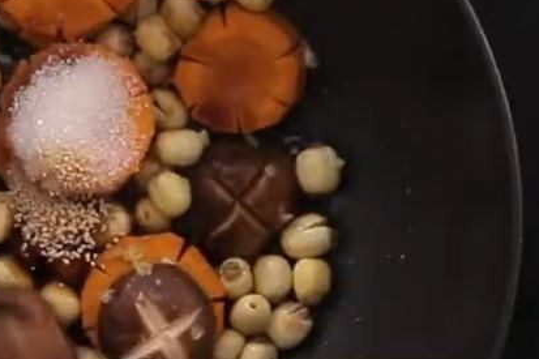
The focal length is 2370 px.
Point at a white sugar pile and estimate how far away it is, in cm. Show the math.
Location: (72, 124)
Edge pixels: (48, 189), (95, 56)
Size in pixels = √((95 - 48)² + (189 - 56)²) = 141 px
True size ≈ 4.7 cm
Distance = focal length × true size / size in pixels = 2370 × 4.7 / 141 = 79.0 cm
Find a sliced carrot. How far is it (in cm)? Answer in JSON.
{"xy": [73, 54], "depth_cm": 79.8}
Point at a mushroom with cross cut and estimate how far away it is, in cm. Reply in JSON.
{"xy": [157, 327], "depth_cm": 77.5}
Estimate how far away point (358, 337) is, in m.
0.80
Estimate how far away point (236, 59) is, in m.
0.80
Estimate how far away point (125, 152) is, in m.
0.80
